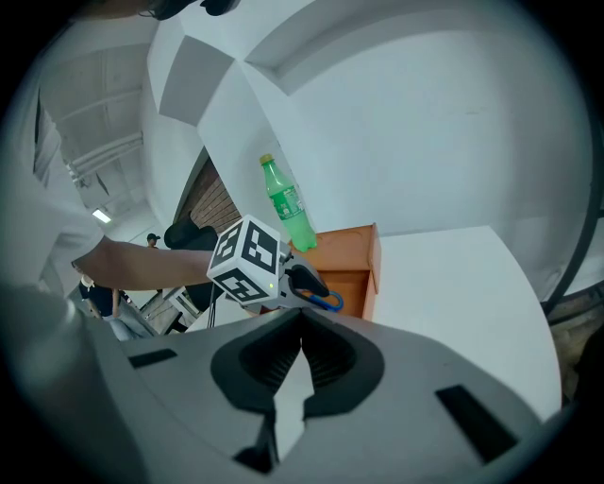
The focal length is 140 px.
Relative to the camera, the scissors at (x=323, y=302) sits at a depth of 237 mm.
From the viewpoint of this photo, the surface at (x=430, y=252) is 250 mm away.
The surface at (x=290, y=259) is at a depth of 238 mm.
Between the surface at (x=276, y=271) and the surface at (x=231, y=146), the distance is 563 mm.
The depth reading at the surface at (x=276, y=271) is 166 mm.
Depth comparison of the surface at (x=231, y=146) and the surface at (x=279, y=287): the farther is the surface at (x=231, y=146).
